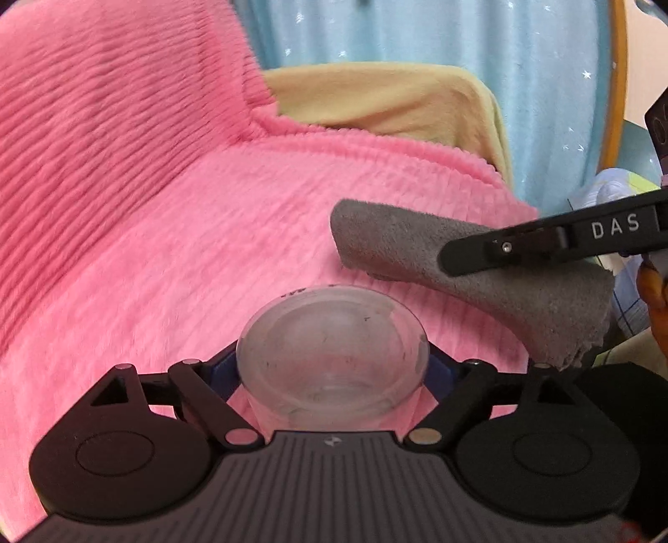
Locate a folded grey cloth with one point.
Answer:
(459, 287)

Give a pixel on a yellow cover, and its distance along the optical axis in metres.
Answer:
[397, 100], 0.459 metres

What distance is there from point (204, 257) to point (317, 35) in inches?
19.53

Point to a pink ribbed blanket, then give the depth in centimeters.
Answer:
(166, 208), 41.6 centimeters

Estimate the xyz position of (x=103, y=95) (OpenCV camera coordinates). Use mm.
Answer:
(-332, -256, 312)

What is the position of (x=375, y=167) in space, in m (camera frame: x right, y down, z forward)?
(0.058, -0.138, 0.402)

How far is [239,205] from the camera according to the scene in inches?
15.19

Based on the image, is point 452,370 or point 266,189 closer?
point 452,370

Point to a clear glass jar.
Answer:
[331,346]

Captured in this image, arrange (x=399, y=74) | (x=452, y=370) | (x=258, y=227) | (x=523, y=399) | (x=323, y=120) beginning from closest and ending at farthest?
(x=523, y=399) → (x=452, y=370) → (x=258, y=227) → (x=399, y=74) → (x=323, y=120)

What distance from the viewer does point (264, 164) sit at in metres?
0.47

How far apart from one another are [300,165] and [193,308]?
10.52 inches

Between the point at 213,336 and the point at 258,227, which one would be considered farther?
the point at 258,227

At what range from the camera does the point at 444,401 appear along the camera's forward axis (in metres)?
0.07

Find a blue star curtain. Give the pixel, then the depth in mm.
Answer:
[459, 33], 431 mm

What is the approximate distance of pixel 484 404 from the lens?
3.00 inches

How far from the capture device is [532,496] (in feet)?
0.12

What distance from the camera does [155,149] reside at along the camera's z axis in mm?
427

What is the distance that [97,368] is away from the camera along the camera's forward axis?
0.762ft

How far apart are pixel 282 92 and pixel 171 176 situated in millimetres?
255

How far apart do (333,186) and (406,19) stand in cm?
41.5

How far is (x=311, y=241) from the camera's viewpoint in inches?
12.27
